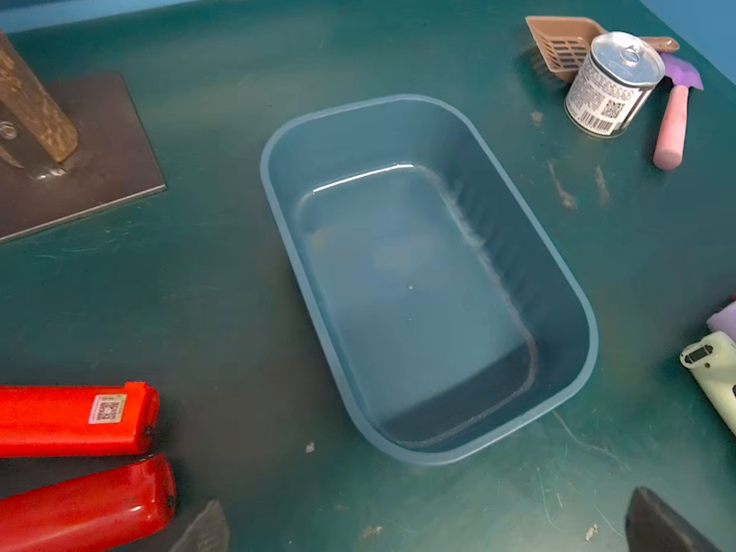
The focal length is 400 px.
(1) Please identify which of the silver can near (611,87) and the labelled red flashlight near (11,420) is closest to the gripper fingertips.
Solution: The labelled red flashlight.
(2) Does the plain red flashlight near (41,510) lie on the left-hand or right-hand side of the gripper?
Solution: Left.
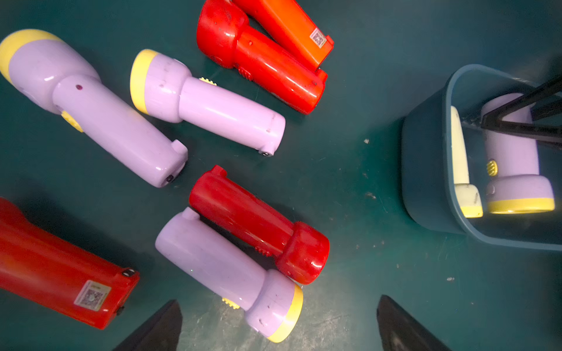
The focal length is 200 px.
(3) Does the lilac flashlight near (224,271) lie on the left-hand or right-hand side of the gripper?
Solution: Left.
